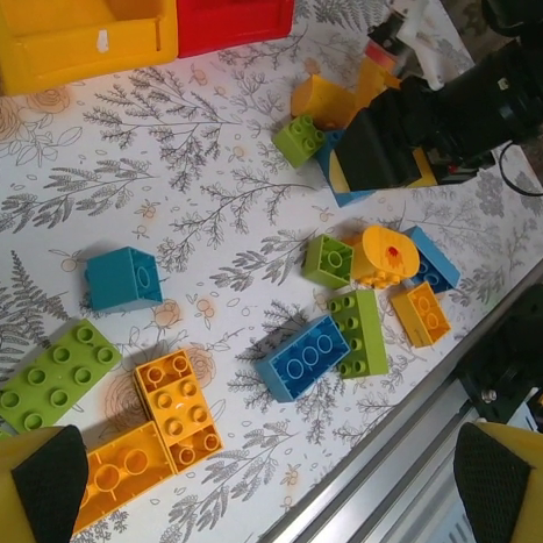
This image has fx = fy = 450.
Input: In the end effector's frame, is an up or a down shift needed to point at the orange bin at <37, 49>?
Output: Up
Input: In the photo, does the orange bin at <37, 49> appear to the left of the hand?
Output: Yes
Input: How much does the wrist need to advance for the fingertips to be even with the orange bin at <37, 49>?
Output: About 0.214 m
